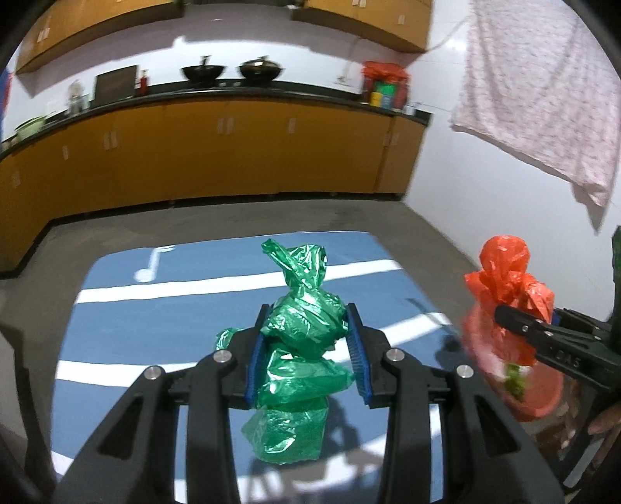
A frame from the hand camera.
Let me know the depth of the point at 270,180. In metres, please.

Approximately 1.55 metres

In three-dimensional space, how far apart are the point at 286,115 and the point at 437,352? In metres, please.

Approximately 1.47 metres

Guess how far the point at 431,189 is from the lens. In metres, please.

Approximately 1.73 metres

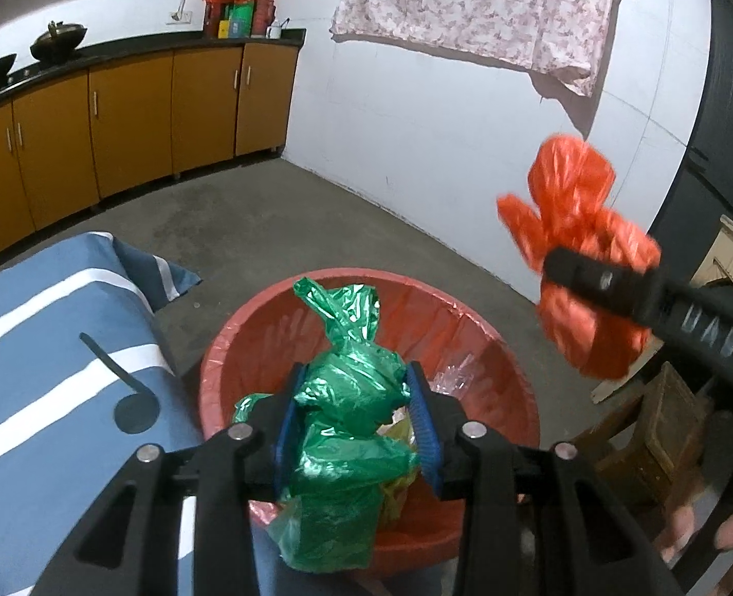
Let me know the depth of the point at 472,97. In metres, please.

Approximately 1.02 metres

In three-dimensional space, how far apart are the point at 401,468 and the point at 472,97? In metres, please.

Approximately 1.33 metres

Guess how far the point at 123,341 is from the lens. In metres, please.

Approximately 0.20 metres

